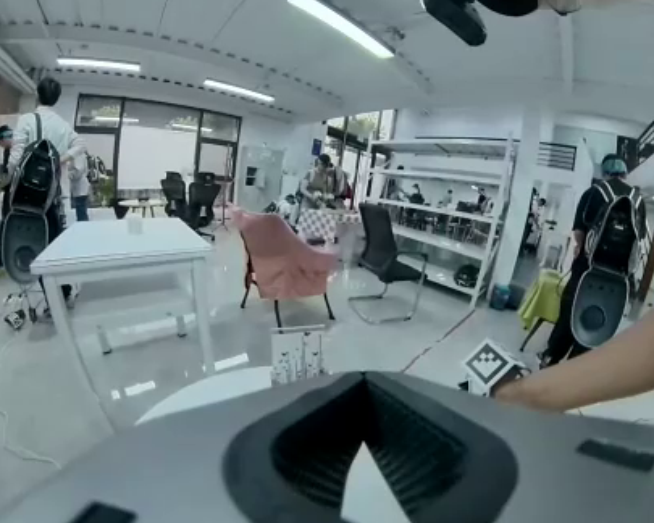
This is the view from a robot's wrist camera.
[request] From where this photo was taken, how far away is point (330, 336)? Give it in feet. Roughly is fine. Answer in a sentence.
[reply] I'd say 5 feet.
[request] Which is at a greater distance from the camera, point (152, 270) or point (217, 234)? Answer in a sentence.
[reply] Point (217, 234) lies farther out.
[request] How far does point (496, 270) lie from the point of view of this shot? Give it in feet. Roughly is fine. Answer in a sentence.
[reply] I'd estimate 7 feet.
